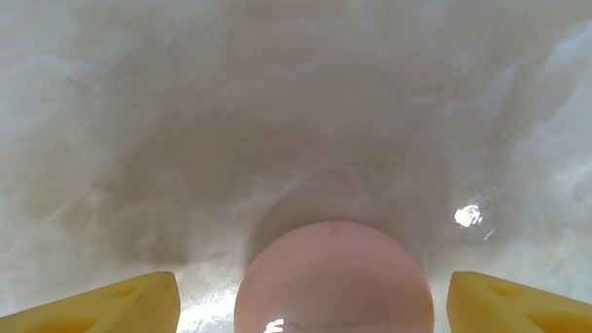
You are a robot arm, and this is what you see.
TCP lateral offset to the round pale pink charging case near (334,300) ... right: 0.4 centimetres
